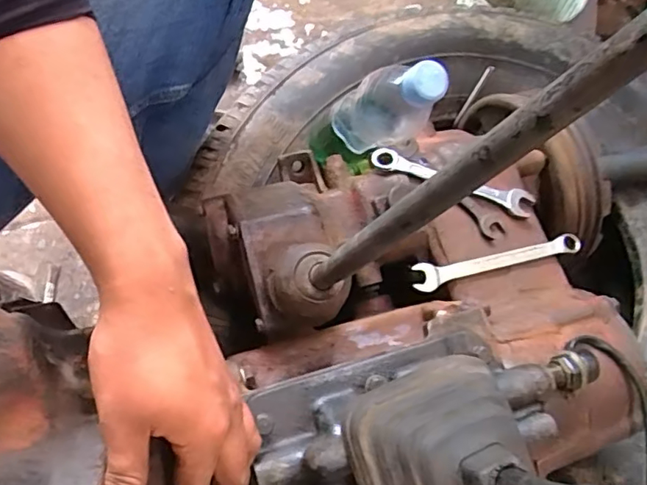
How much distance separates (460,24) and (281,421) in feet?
1.70

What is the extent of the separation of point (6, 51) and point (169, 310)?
0.15 meters

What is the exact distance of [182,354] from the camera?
30.5 centimetres

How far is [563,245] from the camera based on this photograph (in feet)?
1.65

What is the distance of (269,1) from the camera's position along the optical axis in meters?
0.91

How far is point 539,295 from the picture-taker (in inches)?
19.20

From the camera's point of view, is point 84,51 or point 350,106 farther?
point 350,106

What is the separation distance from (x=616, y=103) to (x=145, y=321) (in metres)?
0.60

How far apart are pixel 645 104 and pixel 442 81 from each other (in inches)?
14.00

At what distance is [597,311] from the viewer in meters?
0.46

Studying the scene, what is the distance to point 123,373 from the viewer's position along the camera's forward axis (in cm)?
29.5

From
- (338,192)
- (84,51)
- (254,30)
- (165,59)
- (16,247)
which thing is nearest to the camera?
(84,51)

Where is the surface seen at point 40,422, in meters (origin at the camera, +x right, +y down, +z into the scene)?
(-0.162, 0.104, 0.319)

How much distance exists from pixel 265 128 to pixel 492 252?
29.7 centimetres

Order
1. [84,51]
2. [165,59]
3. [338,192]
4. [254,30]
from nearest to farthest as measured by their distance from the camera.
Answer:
[84,51] < [165,59] < [338,192] < [254,30]

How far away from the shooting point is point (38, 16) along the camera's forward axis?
0.27 meters

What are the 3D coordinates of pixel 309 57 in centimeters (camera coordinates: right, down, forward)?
(-1.6, -22.1, 66.4)

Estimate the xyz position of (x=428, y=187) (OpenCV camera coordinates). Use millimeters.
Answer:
(44, -23, 235)

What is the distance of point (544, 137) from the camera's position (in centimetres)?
18.7

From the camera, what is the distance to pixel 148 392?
0.29 metres

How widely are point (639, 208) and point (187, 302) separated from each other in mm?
543

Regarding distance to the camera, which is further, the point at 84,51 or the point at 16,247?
the point at 16,247

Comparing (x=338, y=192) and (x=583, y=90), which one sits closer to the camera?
(x=583, y=90)
